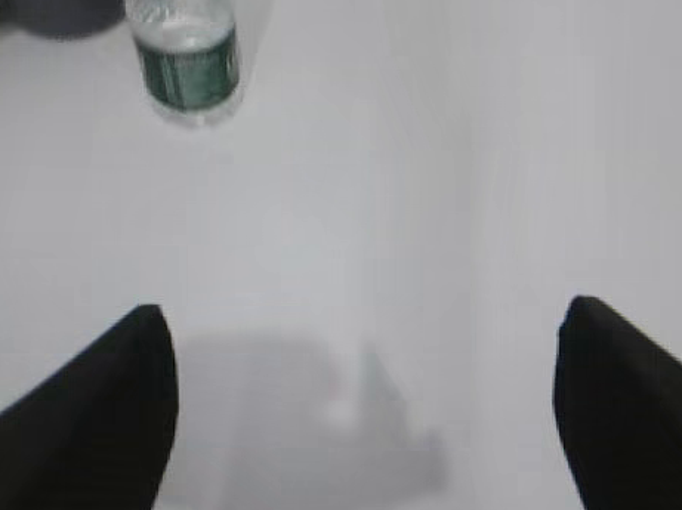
How far forward, along the gripper's axis, is the cestbon at 188,43 from the tips of the jaws? 12.6 in.
Compared with the jaws, is the cestbon at 188,43 on the left or the right? Left.
